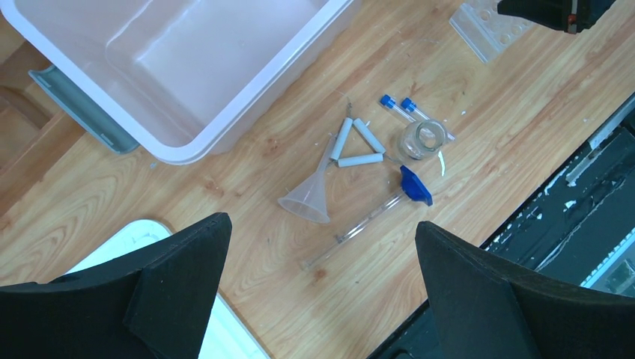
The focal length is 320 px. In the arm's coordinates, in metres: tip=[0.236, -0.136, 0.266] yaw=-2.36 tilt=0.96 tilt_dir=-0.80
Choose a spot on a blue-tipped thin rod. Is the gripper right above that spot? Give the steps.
Blue-tipped thin rod: pixel (367, 221)
Going straight down, the gripper lands at: (320, 216)
Gap right in the image ≈ 0.059 m
Gap up in the image ≈ -0.005 m
Image right, in the arm's axes = (cos(yaw), sin(yaw)) = (cos(-2.36), sin(-2.36)) = (-0.710, -0.704)
Image up, in the arm's axes = (-sin(yaw), cos(yaw)) = (0.704, -0.710)
Move = gap right × image right + gap up × image up = 0.059 × (-0.710, -0.704) + (-0.005) × (0.704, -0.710) = (-0.045, -0.038) m
Target = tip + move = (0.236, -0.136) + (-0.045, -0.038) = (0.191, -0.174) m
Length of the move = √((-0.045)² + (-0.038)²) = 0.059 m
Lined up (within 0.02 m)? 0.059 ≥ 0.02, so no
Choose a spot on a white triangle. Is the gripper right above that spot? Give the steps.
White triangle: pixel (359, 159)
Going straight down, the gripper lands at: (320, 216)
Gap right in the image ≈ 0.048 m
Gap up in the image ≈ 0.069 m
Image right, in the arm's axes = (cos(yaw), sin(yaw)) = (cos(-2.36), sin(-2.36)) = (-0.710, -0.704)
Image up, in the arm's axes = (-sin(yaw), cos(yaw)) = (0.704, -0.710)
Move = gap right × image right + gap up × image up = 0.048 × (-0.710, -0.704) + 0.069 × (0.704, -0.710) = (0.014, -0.083) m
Target = tip + move = (0.236, -0.136) + (0.014, -0.083) = (0.250, -0.219) m
Length of the move = √(0.014² + (-0.083)²) = 0.084 m
Lined up (within 0.02 m)? 0.084 ≥ 0.02, so no
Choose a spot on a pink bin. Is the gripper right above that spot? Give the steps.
Pink bin: pixel (187, 67)
Going straight down, the gripper lands at: (320, 216)
Gap right in the image ≈ -0.169 m
Gap up in the image ≈ 0.182 m
Image right, in the arm's axes = (cos(yaw), sin(yaw)) = (cos(-2.36), sin(-2.36)) = (-0.710, -0.704)
Image up, in the arm's axes = (-sin(yaw), cos(yaw)) = (0.704, -0.710)
Move = gap right × image right + gap up × image up = -0.169 × (-0.710, -0.704) + 0.182 × (0.704, -0.710) = (0.248, -0.010) m
Target = tip + move = (0.236, -0.136) + (0.248, -0.010) = (0.484, -0.146) m
Length of the move = √(0.248² + (-0.010)²) = 0.248 m
Lined up (within 0.02 m)? 0.248 ≥ 0.02, so no
